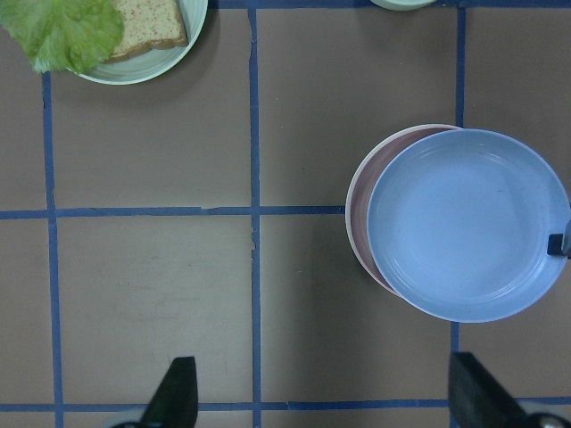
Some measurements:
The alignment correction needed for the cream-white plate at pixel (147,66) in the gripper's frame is eighteen centimetres left and nineteen centimetres up.
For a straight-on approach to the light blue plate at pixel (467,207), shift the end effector eighteen centimetres right and three centimetres up.
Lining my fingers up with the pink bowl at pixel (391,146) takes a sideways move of ten centimetres right.
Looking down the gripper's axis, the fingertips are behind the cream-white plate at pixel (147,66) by thirty-four centimetres.
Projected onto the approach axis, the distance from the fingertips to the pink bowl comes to thirty-two centimetres.
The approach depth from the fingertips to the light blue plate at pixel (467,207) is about thirty centimetres.
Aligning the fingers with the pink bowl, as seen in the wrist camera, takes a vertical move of ten centimetres up.
